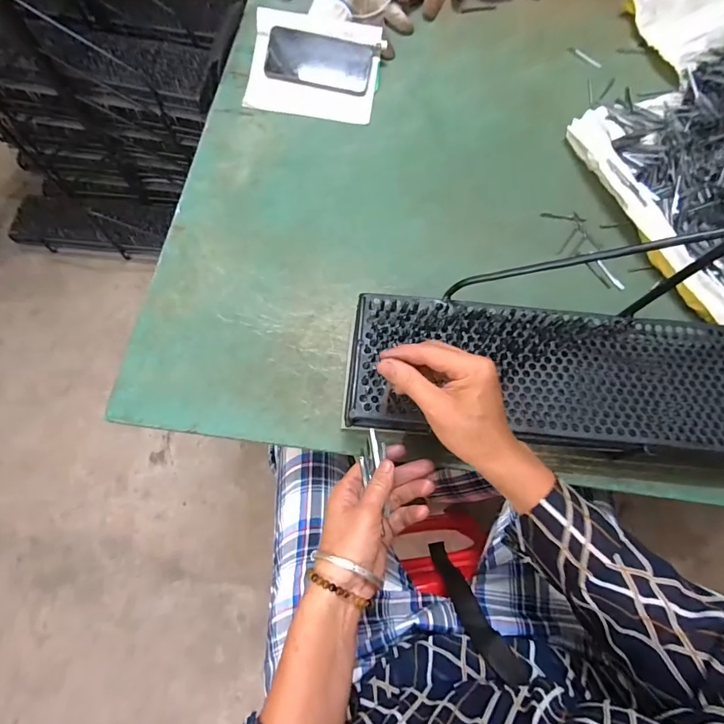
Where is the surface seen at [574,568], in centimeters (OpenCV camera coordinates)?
(16.0, 15.6, 30.6)

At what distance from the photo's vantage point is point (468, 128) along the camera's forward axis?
24.97 inches

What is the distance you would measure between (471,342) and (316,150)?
399 millimetres

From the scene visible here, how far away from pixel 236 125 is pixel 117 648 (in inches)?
43.03

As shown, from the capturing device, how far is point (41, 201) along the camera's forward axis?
1178 millimetres

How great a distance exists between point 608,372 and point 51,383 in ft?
4.156

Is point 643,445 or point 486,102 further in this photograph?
point 486,102

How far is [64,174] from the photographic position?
3.821ft

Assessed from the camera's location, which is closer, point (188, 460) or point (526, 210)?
point (526, 210)

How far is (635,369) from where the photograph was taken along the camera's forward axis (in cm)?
44.8

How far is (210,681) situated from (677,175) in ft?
4.263

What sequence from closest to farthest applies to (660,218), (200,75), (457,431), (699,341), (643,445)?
(457,431), (643,445), (699,341), (660,218), (200,75)

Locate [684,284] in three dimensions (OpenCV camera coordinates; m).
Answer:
(0.424, -0.101, 0.535)

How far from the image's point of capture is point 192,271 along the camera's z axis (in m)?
0.534

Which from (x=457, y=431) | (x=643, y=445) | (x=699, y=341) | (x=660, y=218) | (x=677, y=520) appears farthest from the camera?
(x=677, y=520)

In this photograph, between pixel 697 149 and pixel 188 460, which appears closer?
pixel 697 149

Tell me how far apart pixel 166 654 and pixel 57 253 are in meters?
1.119

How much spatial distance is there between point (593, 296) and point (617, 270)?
0.052m

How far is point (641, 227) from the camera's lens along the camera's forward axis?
56.3 cm

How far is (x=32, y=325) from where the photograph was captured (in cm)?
113.5

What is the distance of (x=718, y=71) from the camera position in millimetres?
634

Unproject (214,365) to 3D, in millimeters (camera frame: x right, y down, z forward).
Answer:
(-175, 4, 484)

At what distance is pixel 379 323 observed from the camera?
17.31 inches
